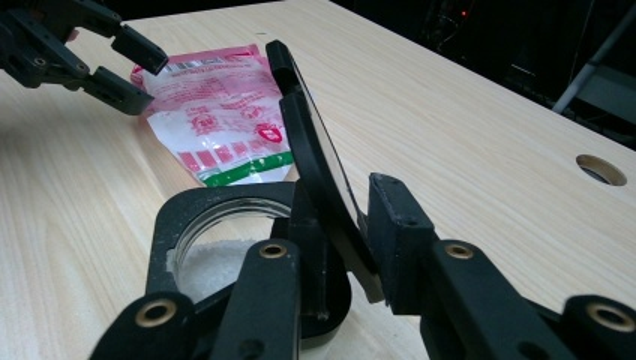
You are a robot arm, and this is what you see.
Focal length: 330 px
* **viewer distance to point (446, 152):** 334 mm
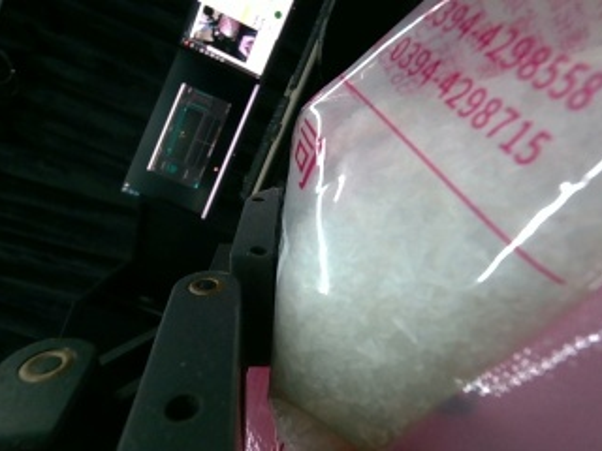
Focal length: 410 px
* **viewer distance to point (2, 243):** 2293 mm
